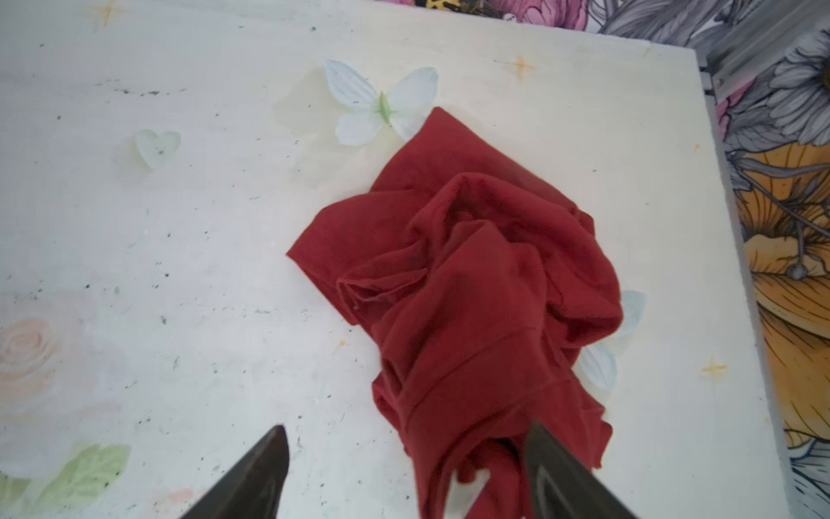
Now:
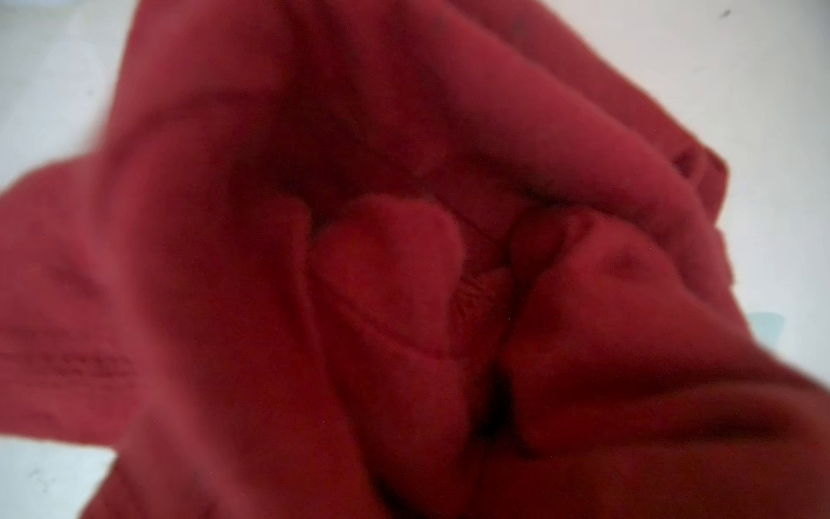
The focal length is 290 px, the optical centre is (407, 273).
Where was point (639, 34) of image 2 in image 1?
[560, 173]
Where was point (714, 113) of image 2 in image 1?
[595, 203]
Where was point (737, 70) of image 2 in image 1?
[601, 189]
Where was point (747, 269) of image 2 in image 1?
[621, 267]
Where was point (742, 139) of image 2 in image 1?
[608, 214]
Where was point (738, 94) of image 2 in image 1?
[603, 197]
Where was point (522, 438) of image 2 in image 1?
moved
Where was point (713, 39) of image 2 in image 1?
[590, 178]
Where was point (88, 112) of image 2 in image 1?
[364, 176]
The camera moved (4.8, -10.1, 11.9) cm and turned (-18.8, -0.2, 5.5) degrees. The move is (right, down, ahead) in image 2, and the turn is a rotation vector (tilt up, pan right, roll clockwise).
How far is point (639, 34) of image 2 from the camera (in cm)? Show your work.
Same point in image 1: (560, 173)
Lens distortion: small, but non-square pixels can throw off triangulation
Depth: about 10.0 cm
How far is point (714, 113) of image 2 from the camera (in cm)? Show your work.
Same point in image 1: (595, 203)
Lens distortion: small, but non-square pixels can throw off triangulation
Depth: about 10.5 cm
